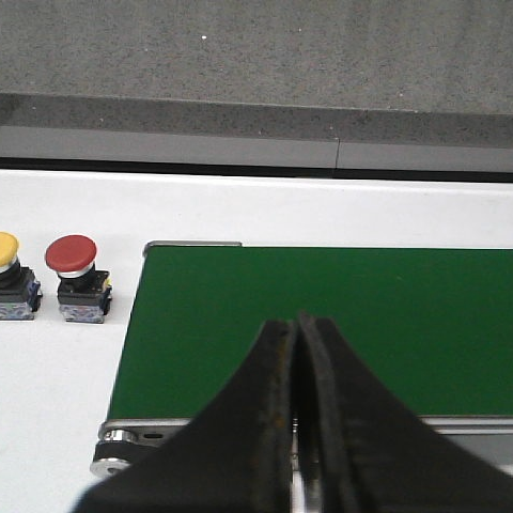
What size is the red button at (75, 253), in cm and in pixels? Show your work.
True span: about 3.7 cm
Edge pixels: (46, 253), (95, 253)
Span in the image = 95 - 46 = 49 px
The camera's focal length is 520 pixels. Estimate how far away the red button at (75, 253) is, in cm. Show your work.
Depth = focal length * true span / span in the image = 520 * 3.7 / 49 = 39.3 cm
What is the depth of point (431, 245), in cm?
54.6
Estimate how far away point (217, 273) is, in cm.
41.3
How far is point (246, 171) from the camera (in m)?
0.619
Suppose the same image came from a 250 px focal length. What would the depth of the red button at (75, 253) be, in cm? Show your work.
Depth = focal length * true span / span in the image = 250 * 3.7 / 49 = 18.9 cm
